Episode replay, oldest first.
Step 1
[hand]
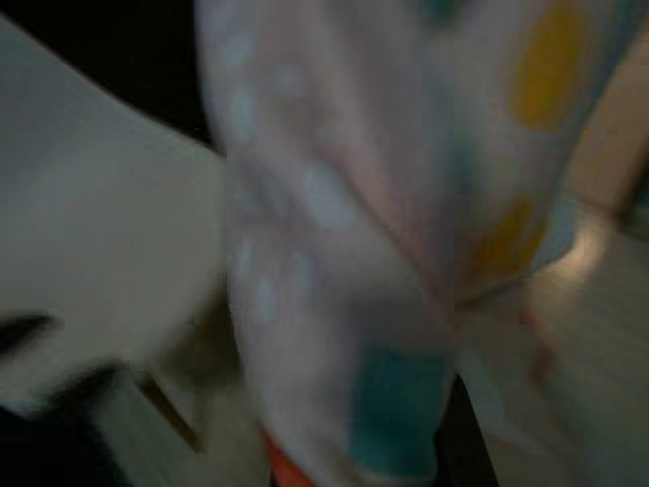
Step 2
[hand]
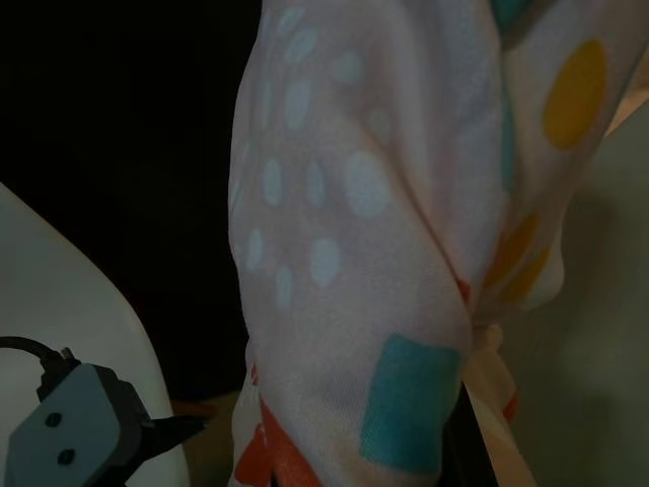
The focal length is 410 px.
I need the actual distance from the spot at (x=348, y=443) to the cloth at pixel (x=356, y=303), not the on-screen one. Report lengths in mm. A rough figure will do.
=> 21 mm
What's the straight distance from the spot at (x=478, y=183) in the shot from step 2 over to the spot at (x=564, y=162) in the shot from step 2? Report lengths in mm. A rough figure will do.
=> 21 mm
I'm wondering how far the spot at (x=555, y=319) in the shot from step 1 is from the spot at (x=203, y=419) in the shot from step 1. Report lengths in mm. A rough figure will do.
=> 793 mm
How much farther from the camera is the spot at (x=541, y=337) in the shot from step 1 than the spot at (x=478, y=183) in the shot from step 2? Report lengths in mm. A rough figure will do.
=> 798 mm
